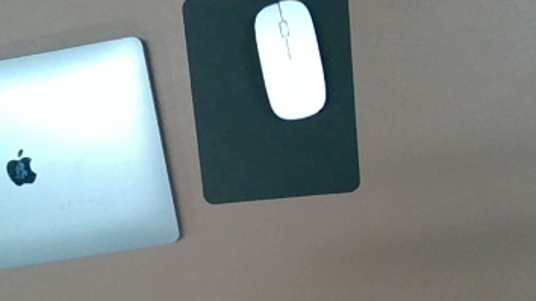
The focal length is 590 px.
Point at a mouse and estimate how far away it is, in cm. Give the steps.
Location: (288, 50)
Endpoints: (279, 2), (302, 118)
Apparent span = √((302 − 279)² + (118 − 2)²) = 118 px
Actual span ≈ 11.3 cm
Depth = focal length × actual span / apparent span = 590 × 11.3 / 118 = 56.5 cm
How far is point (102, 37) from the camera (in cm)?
59.0
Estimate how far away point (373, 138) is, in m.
0.607
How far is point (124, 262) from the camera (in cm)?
63.8
